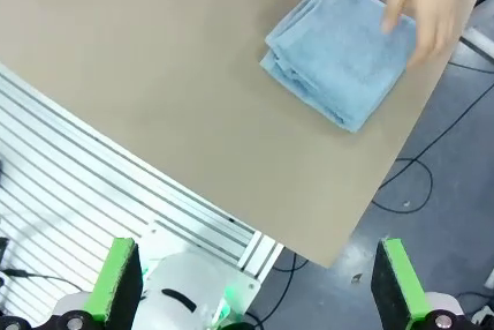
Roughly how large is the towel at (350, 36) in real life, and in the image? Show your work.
Actual size: about 18.9 cm
Edges: (300, 98), (379, 1)
Apparent size = sqrt((379 - 300)^2 + (98 - 1)^2) = 125 px
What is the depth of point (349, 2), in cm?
58.0
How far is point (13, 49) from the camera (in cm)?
64.0
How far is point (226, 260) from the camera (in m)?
0.76
